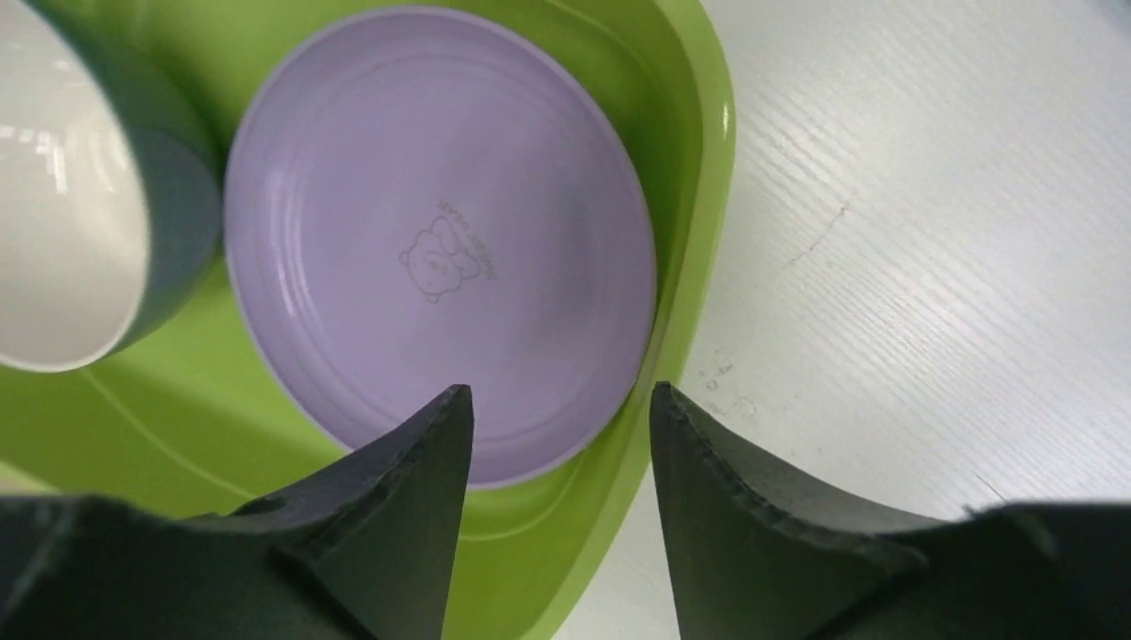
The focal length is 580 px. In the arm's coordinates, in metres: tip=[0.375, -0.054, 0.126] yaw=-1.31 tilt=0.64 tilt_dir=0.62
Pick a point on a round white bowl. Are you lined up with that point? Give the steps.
Round white bowl: at (54, 227)
Going straight down, the gripper lands at: (616, 313)
Error right in the picture ≈ -0.290 m
Error up in the picture ≈ 0.026 m
Picture right, in the arm's axes = (cos(yaw), sin(yaw)) = (cos(-1.31), sin(-1.31)) = (0.258, -0.966)
Picture up, in the arm's axes = (-sin(yaw), cos(yaw)) = (0.966, 0.258)
Move = error right × picture right + error up × picture up = -0.290 × (0.258, -0.966) + 0.026 × (0.966, 0.258) = (-0.050, 0.287) m
New position = tip + move = (0.375, -0.054) + (-0.050, 0.287) = (0.325, 0.233) m
Length of the move = √((-0.050)² + 0.287²) = 0.291 m
Lined up (within 0.02 m)? 0.291 ≥ 0.02, so no
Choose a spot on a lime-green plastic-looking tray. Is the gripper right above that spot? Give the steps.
Lime-green plastic-looking tray: at (135, 427)
Going straight down, the gripper lands at: (616, 313)
Error right in the picture ≈ -0.262 m
Error up in the picture ≈ -0.080 m
Picture right, in the arm's axes = (cos(yaw), sin(yaw)) = (cos(-1.31), sin(-1.31)) = (0.258, -0.966)
Picture up, in the arm's axes = (-sin(yaw), cos(yaw)) = (0.966, 0.258)
Move = error right × picture right + error up × picture up = -0.262 × (0.258, -0.966) + (-0.080) × (0.966, 0.258) = (-0.145, 0.232) m
New position = tip + move = (0.375, -0.054) + (-0.145, 0.232) = (0.230, 0.178) m
Length of the move = √((-0.145)² + 0.232²) = 0.274 m
Lined up (within 0.02 m)? 0.274 ≥ 0.02, so no
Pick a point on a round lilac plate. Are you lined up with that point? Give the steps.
Round lilac plate: at (442, 255)
Going straight down, the gripper lands at: (616, 313)
Error right in the picture ≈ -0.083 m
Error up in the picture ≈ 0.016 m
Picture right, in the arm's axes = (cos(yaw), sin(yaw)) = (cos(-1.31), sin(-1.31)) = (0.258, -0.966)
Picture up, in the arm's axes = (-sin(yaw), cos(yaw)) = (0.966, 0.258)
Move = error right × picture right + error up × picture up = -0.083 × (0.258, -0.966) + 0.016 × (0.966, 0.258) = (-0.006, 0.084) m
New position = tip + move = (0.375, -0.054) + (-0.006, 0.084) = (0.369, 0.030) m
Length of the move = √((-0.006)² + 0.084²) = 0.084 m
Lined up (within 0.02 m)? 0.084 ≥ 0.02, so no
